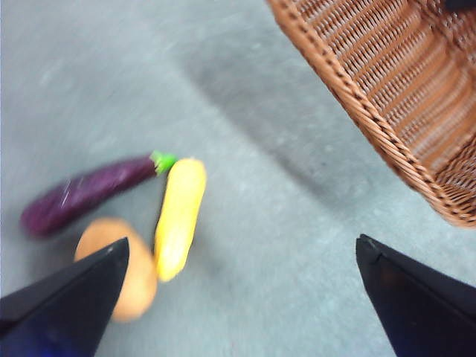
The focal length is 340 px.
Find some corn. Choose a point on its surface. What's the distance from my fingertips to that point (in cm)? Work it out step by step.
Where the fingertips would meet: pixel (243, 247), depth ≈ 13.3 cm
Corn: pixel (179, 216), depth ≈ 35.1 cm
Forward = object depth − fingertip depth = 35.1 − 13.3 = 21.8 cm
Right of the fingertips ≈ -6.6 cm
Down from the fingertips ≈ 1.2 cm
Total distance = √(forward² + right² + down²) = √(21.8² + (-6.6)² + 1.2²) = 22.8 cm
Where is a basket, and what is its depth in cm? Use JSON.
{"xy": [401, 89], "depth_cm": 36.1}
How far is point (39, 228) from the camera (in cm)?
32.5
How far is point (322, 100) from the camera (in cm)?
53.9
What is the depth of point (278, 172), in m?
0.450
